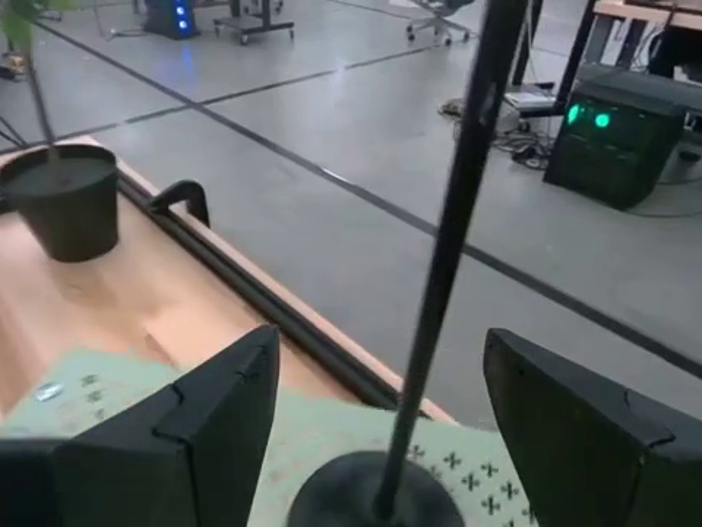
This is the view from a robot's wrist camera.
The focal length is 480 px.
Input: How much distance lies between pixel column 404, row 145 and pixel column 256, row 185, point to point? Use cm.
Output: 97.8 cm
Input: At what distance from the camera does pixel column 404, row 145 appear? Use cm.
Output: 291.3 cm
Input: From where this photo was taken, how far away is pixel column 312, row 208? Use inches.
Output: 90.5 in
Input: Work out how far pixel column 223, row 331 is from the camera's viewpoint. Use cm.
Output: 46.6 cm
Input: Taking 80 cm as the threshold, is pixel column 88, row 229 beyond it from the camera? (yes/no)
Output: No
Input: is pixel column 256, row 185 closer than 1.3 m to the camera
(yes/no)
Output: No
